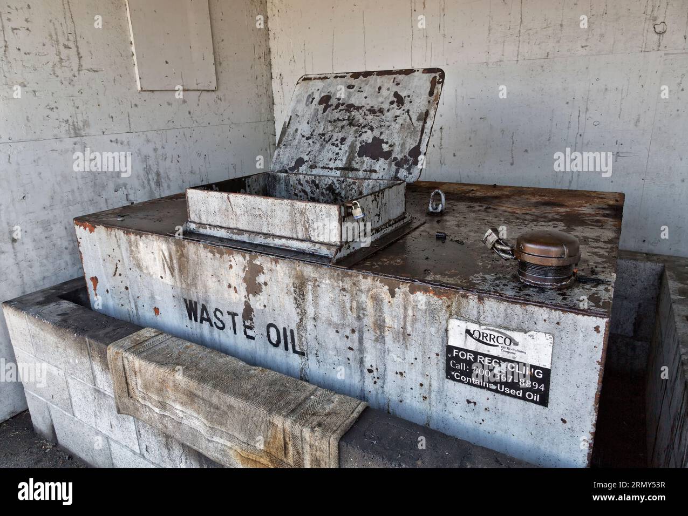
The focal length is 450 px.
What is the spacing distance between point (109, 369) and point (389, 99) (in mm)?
1895

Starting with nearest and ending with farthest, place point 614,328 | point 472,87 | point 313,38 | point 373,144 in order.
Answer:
point 373,144, point 614,328, point 472,87, point 313,38

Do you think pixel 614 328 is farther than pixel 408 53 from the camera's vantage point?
No

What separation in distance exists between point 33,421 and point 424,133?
268 cm

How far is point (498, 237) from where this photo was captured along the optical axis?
5.07 feet

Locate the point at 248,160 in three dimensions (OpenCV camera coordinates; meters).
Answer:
(-0.87, -0.89, 4.10)

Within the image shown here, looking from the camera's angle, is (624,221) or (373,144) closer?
(373,144)

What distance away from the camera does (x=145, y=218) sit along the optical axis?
7.61 feet

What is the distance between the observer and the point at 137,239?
2081 millimetres

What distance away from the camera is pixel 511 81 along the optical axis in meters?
3.23

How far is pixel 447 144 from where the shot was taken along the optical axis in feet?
11.9

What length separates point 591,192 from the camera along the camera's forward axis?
2564 mm

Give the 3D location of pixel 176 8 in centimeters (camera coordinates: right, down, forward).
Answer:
(-121, -181, 325)

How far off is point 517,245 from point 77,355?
1980mm

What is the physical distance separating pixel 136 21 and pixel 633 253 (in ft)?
11.6

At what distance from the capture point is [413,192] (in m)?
2.77

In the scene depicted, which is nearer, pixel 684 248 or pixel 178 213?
pixel 178 213

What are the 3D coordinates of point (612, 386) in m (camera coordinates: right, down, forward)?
(1.58, 0.76, 2.66)

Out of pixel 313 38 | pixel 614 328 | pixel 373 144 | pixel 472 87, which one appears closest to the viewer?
pixel 373 144

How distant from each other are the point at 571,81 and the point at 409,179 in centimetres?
172

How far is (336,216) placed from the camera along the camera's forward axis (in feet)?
5.29

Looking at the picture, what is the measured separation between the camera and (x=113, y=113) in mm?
2892

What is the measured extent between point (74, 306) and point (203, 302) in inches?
33.7
